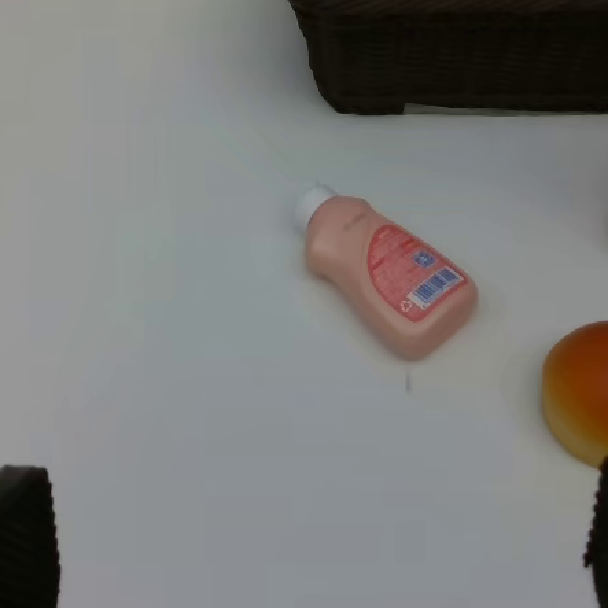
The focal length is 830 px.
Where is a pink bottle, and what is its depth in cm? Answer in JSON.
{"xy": [405, 288], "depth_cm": 40.9}
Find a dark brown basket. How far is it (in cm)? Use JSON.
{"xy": [575, 30], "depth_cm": 46.5}
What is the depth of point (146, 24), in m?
0.586
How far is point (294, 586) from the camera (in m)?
0.357
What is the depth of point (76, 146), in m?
0.515
